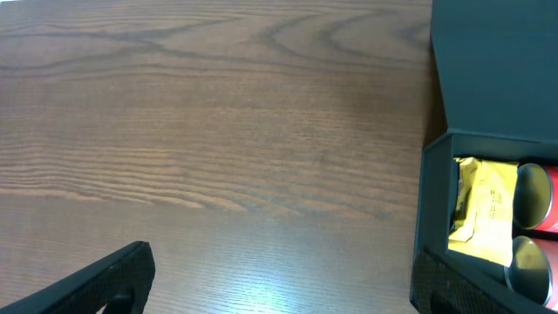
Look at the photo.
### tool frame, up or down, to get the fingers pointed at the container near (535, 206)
Down

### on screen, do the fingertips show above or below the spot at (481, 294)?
Above

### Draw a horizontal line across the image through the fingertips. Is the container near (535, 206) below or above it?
Above

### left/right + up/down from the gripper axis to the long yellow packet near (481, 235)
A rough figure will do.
Right by 21 centimetres; down by 13 centimetres

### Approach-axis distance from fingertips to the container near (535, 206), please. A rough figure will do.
16 centimetres

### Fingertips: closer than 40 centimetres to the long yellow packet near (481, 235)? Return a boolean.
True

